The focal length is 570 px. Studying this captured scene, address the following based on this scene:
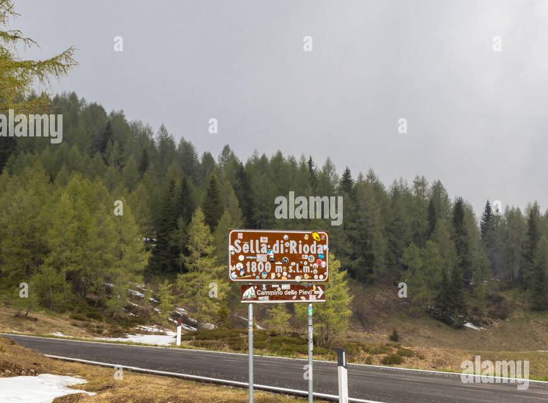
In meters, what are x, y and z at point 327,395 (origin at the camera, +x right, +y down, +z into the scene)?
(1.13, 4.09, 11.67)

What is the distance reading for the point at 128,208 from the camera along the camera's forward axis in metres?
63.9

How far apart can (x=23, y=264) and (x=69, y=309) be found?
27.3ft

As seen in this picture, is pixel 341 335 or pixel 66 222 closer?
pixel 66 222

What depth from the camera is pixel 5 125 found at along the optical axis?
1920 centimetres

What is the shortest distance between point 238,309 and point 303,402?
57285mm

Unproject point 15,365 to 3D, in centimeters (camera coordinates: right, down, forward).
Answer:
(-604, 384, 1341)

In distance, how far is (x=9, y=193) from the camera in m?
62.4

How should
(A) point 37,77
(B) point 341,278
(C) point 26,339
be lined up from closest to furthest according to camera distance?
1. (A) point 37,77
2. (C) point 26,339
3. (B) point 341,278

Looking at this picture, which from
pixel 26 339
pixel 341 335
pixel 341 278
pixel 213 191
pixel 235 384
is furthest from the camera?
pixel 213 191

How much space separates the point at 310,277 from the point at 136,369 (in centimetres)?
797

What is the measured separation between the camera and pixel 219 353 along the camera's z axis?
21.3 m

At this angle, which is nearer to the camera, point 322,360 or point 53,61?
point 53,61

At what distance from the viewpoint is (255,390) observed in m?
12.5

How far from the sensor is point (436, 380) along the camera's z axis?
14.0m

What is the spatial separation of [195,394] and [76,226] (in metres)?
45.9

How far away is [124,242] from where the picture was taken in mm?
60497

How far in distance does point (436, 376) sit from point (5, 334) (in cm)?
2145

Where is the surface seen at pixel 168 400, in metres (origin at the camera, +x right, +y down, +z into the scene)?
(-2.05, 3.90, 11.00)

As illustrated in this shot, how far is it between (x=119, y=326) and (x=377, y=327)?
1686 inches

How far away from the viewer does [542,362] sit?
126ft

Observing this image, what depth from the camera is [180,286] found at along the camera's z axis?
5773cm

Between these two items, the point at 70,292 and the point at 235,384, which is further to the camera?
the point at 70,292
